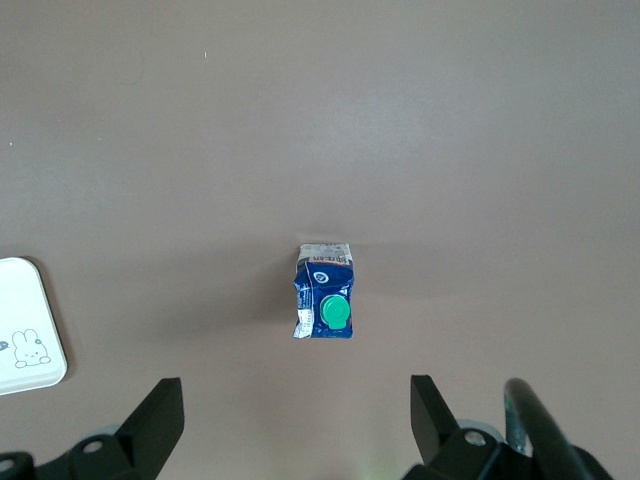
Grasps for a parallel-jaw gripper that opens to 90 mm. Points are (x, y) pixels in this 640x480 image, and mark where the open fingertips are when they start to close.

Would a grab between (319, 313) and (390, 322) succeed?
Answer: No

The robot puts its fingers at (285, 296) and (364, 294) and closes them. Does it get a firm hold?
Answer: Yes

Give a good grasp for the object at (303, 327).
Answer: [[288, 298], [359, 301]]

